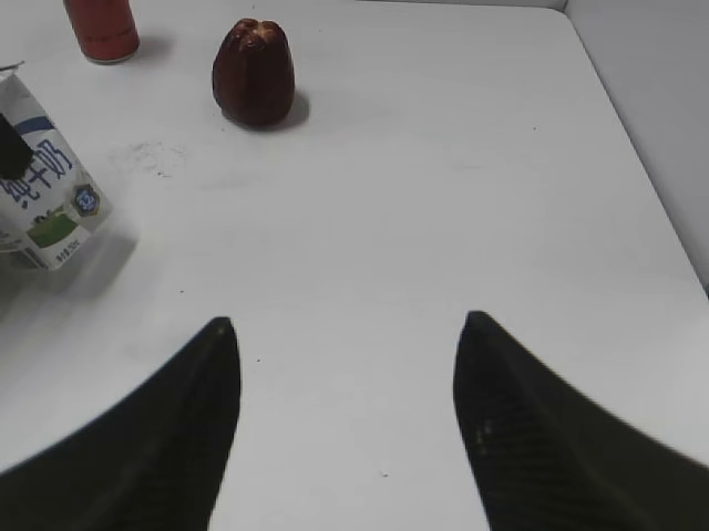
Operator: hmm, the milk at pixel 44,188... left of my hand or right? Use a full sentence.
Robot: The lateral correction needed for the milk at pixel 44,188 is to the left.
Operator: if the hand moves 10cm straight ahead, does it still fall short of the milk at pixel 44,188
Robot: yes
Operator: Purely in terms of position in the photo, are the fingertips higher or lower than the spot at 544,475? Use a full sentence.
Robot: In the photo, the fingertips appear higher than the spot at 544,475.
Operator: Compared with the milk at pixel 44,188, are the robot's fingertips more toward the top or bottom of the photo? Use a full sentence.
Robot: The robot's fingertips are closer to the bottom edge than the milk at pixel 44,188.
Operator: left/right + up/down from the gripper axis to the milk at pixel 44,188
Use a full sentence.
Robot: To line the gripper up with the milk at pixel 44,188 in its own frame, it should move 18.0cm to the left and 3.2cm down.
